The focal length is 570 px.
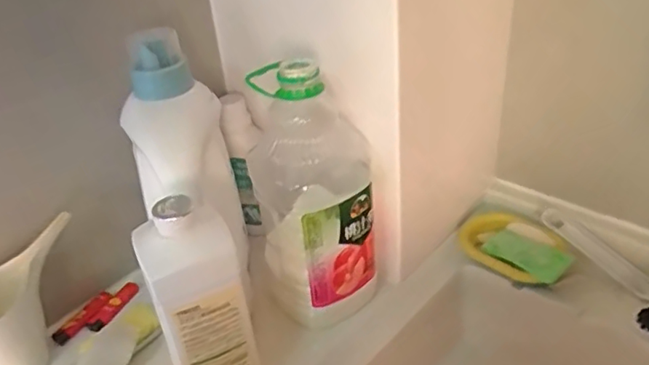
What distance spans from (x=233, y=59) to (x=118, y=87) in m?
0.184

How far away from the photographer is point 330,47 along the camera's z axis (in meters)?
0.730

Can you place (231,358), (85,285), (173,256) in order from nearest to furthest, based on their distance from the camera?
(173,256) < (231,358) < (85,285)

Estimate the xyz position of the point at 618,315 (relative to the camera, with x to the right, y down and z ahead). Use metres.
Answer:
(0.325, 0.147, 0.635)

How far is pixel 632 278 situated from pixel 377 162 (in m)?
0.334

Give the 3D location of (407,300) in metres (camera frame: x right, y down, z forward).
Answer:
(0.100, 0.143, 0.691)

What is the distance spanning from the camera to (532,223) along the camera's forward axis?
733 millimetres

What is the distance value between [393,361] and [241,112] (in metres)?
0.346

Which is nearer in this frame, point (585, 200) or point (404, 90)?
point (404, 90)

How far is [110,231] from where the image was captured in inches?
27.55

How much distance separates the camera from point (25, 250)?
0.603 meters

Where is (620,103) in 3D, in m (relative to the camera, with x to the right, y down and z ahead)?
(0.351, -0.094, 0.679)

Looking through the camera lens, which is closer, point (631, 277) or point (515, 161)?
point (631, 277)

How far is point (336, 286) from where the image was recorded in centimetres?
61.8

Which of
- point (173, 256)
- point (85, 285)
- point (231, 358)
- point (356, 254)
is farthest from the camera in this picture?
point (85, 285)

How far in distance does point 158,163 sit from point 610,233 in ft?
1.766

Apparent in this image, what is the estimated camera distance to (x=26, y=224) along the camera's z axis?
62.3 cm

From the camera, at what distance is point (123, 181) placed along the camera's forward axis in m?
0.681

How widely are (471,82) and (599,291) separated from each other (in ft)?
0.935

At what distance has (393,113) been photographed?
1.904 ft

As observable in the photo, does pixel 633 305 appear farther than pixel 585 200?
No

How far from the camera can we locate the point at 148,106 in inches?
23.22

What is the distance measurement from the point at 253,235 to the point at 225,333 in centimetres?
29.9
